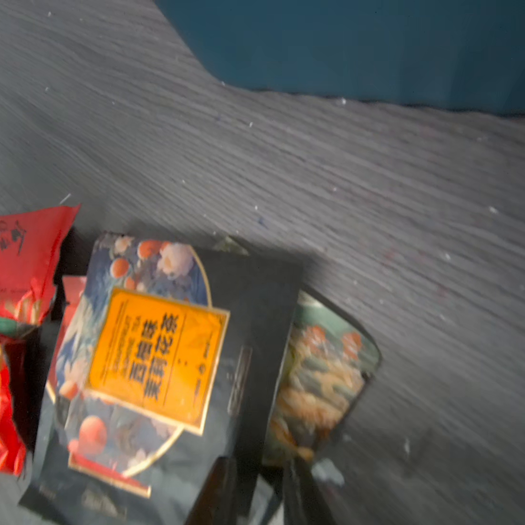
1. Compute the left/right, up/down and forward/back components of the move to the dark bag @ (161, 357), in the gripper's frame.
Left 1.4 in; up 0.9 in; forward 0.9 in
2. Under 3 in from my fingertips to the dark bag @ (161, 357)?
Yep
